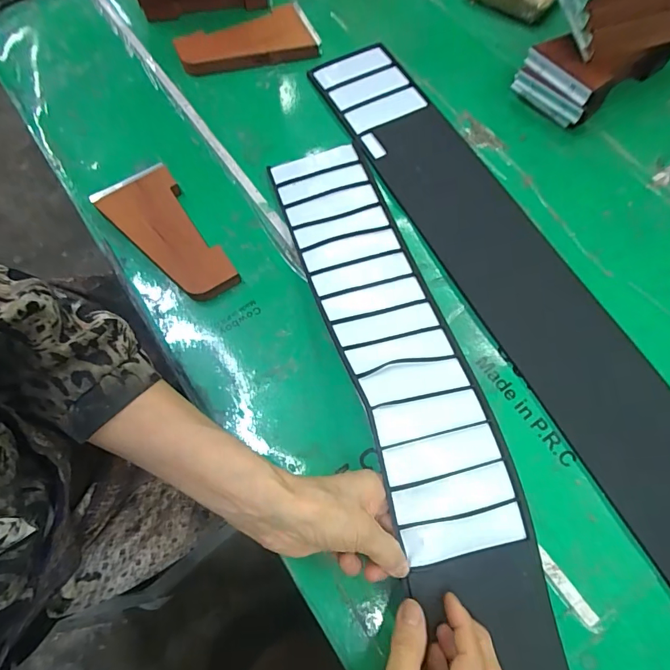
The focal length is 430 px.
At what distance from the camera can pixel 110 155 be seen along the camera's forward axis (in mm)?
458

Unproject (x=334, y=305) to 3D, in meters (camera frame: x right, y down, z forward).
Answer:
(-0.001, -0.026, 0.392)

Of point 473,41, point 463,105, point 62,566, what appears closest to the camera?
point 62,566

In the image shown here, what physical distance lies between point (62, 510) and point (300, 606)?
77.1 centimetres

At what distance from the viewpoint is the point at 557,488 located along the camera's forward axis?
0.329 metres

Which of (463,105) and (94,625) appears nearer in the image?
(463,105)

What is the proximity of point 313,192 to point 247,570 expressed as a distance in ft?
2.683

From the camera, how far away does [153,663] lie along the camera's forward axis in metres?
0.855

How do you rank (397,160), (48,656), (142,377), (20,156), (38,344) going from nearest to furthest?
(38,344) → (142,377) → (397,160) → (48,656) → (20,156)

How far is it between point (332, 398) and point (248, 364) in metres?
0.079

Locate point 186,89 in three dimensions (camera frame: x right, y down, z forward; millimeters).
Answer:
(-173, -283, 501)

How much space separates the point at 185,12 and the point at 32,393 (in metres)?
0.515

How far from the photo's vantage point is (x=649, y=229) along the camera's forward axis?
0.426 meters

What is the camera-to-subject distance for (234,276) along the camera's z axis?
0.389 metres

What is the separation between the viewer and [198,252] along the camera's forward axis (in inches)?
15.52

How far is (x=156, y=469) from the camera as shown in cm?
26.6

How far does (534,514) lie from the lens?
0.323 meters

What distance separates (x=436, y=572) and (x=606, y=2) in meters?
0.490

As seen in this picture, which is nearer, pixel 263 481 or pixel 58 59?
pixel 263 481

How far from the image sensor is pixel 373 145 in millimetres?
449

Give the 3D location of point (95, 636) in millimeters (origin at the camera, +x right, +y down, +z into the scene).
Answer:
(-501, 630, 863)

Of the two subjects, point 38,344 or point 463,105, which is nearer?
point 38,344

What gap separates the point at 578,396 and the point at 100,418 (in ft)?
1.398
